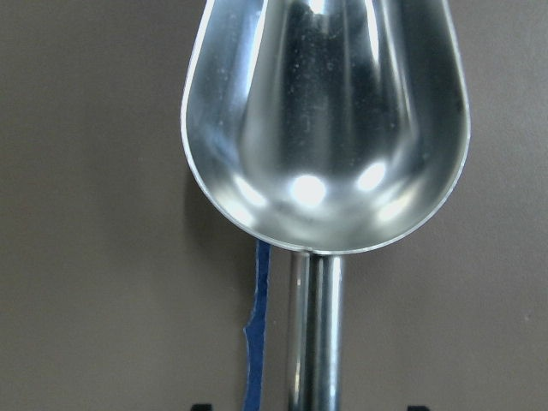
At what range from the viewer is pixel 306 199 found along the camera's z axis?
0.497 ft

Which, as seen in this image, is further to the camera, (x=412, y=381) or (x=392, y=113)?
(x=412, y=381)

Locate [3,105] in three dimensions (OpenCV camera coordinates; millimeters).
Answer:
(-123, -45, 179)

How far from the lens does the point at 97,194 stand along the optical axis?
0.180m

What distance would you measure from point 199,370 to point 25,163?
4.85 inches

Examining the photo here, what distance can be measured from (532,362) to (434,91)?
133 millimetres

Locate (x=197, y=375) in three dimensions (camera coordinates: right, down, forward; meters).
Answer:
(-0.036, 0.079, 0.182)

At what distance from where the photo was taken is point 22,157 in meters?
0.180

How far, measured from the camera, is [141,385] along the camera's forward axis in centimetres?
18.3

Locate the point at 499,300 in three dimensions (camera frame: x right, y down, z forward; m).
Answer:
(0.103, 0.044, 0.181)

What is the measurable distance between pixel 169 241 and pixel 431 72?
0.131 meters

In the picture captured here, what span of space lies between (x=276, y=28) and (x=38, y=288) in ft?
0.517

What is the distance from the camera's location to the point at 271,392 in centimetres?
18.2

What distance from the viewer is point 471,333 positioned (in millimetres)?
181

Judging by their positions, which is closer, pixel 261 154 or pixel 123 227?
pixel 261 154

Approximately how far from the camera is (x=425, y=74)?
0.156 m

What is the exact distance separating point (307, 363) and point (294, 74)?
11.3 cm

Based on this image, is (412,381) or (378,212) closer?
(378,212)

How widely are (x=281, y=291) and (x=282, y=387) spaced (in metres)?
0.044

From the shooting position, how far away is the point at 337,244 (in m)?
0.139

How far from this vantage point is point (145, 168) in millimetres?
180
